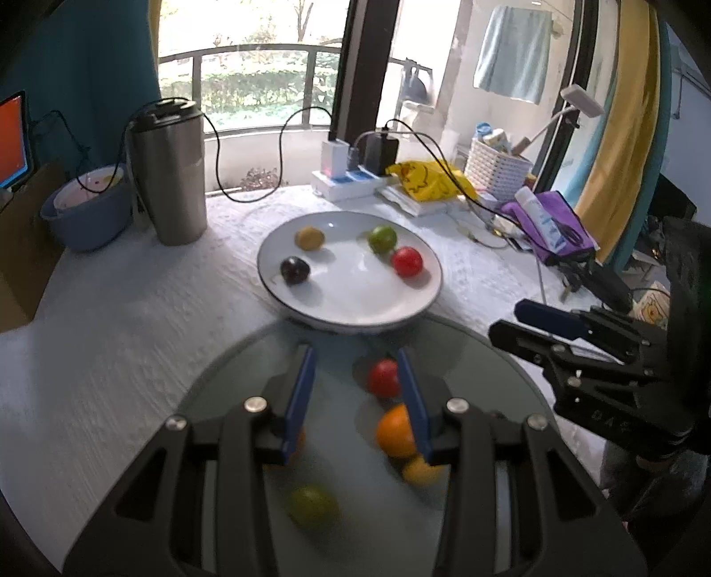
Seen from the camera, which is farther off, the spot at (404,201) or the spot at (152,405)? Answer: Of the pair the spot at (404,201) and the spot at (152,405), the one farther out is the spot at (404,201).
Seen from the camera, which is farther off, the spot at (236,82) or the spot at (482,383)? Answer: Of the pair the spot at (236,82) and the spot at (482,383), the one farther out is the spot at (236,82).
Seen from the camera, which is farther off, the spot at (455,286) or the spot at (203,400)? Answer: Of the pair the spot at (455,286) and the spot at (203,400), the one farther out is the spot at (455,286).
